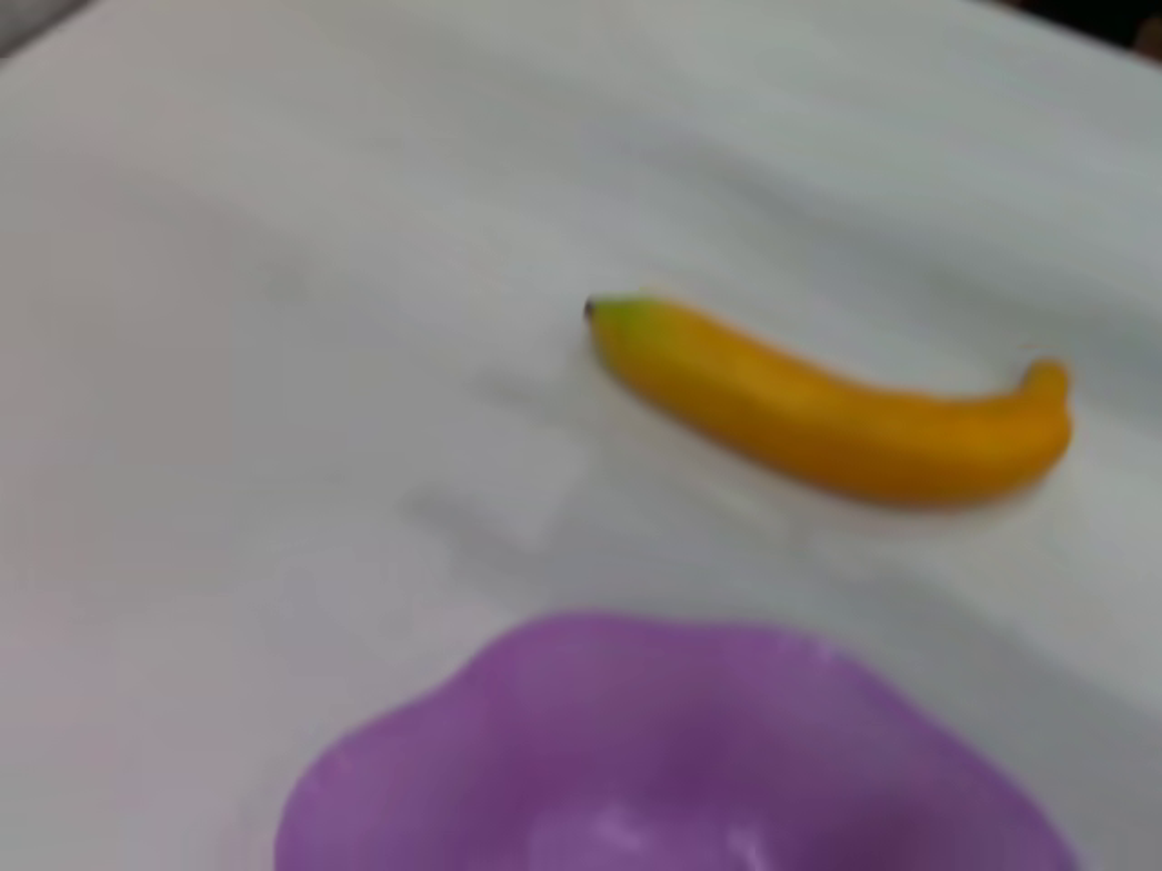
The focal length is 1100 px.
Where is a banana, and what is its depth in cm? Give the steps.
Position in the image: (836, 409)
Endpoints: (613, 376), (1067, 448)
Apparent span = √((1067 − 613)² + (448 − 376)²) = 460 px
True span ≈ 16.4 cm
Depth = focal length × true span / apparent span = 1100 × 16.4 / 460 = 39.2 cm
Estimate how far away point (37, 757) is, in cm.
31.4
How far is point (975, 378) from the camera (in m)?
0.45
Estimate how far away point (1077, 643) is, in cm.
37.0
